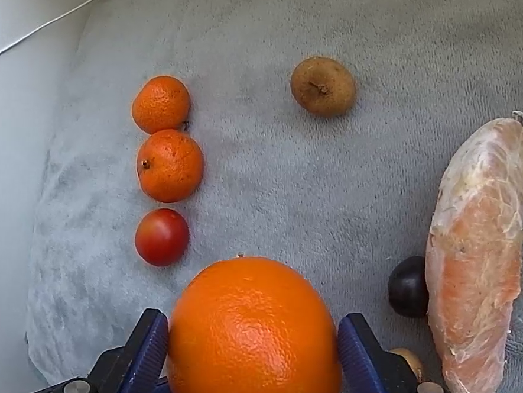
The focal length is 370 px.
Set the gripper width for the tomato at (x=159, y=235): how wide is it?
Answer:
~3.1 centimetres
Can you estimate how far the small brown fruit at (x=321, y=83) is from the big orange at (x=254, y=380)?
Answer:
~11.5 centimetres
